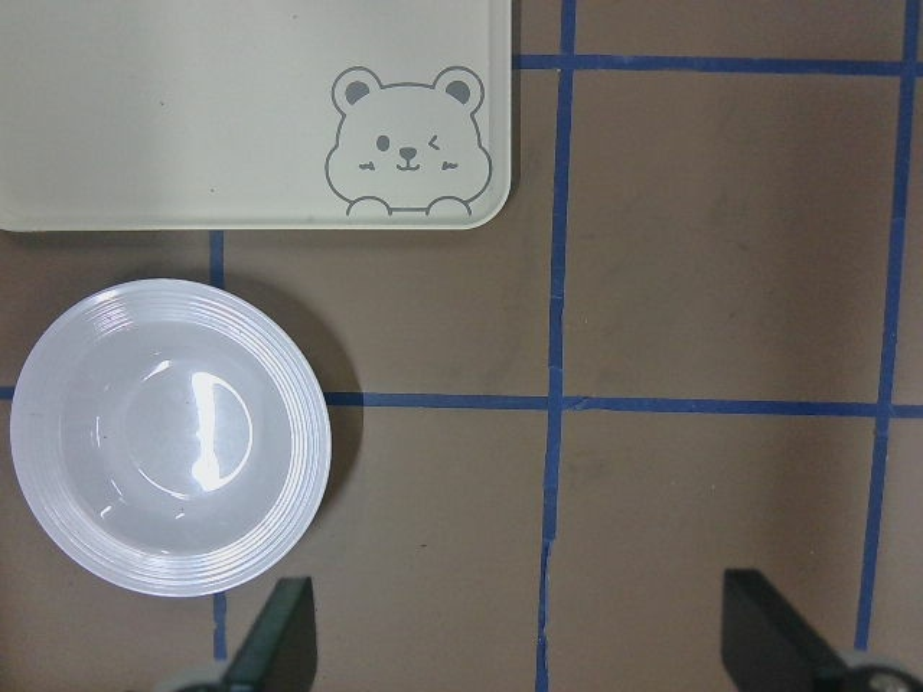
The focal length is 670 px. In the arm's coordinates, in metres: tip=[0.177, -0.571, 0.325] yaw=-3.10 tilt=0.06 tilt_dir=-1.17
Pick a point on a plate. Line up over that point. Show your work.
Plate: pixel (166, 437)
Spot straight below the gripper: (492, 409)
Error right in the image ≈ -0.238 m
Error up in the image ≈ -0.016 m
Image right, in the arm's axes = (cos(yaw), sin(yaw)) = (cos(-3.10), sin(-3.10)) = (-0.999, -0.042)
Image up, in the arm's axes = (-sin(yaw), cos(yaw)) = (0.042, -0.999)
Move = error right × image right + error up × image up = -0.238 × (-0.999, -0.042) + (-0.016) × (0.042, -0.999) = (0.237, 0.026) m
Goal = tip + move = (0.177, -0.571) + (0.237, 0.026) = (0.414, -0.545) m
Distance to move = √(0.237² + 0.026²) = 0.238 m
Lined up already (within 0.02 m)? 0.238 ≥ 0.02, so no
